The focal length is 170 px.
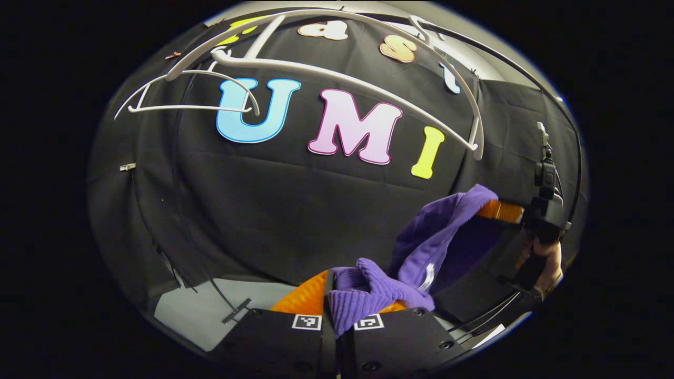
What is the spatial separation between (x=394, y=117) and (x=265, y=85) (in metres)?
0.537

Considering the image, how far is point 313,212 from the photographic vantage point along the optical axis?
70.7 centimetres

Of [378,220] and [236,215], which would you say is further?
[378,220]

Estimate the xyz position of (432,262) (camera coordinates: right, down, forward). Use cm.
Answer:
(9.1, 7.5, 12.8)

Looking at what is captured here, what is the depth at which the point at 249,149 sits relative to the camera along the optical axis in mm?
549

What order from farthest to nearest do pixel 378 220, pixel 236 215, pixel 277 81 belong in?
pixel 378 220 → pixel 236 215 → pixel 277 81

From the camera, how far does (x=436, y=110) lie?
0.630 m

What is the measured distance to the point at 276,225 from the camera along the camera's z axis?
692 mm

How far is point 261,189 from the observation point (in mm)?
619

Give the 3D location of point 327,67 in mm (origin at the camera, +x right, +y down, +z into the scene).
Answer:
(-37, -561, 484)

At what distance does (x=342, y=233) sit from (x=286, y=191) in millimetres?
347

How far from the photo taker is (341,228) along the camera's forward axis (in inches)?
30.13

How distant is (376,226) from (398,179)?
0.921ft

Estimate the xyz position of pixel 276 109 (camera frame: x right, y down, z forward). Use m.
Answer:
(-0.218, -0.346, 0.515)

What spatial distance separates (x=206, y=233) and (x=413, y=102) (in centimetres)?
122.0

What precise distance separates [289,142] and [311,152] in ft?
0.301

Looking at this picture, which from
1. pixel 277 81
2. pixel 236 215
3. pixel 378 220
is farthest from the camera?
pixel 378 220

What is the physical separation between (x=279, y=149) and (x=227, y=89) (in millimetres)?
377

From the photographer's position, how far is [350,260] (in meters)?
0.863

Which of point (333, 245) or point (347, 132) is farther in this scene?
point (333, 245)

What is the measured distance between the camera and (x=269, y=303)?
0.707 meters

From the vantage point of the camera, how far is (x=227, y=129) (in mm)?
497
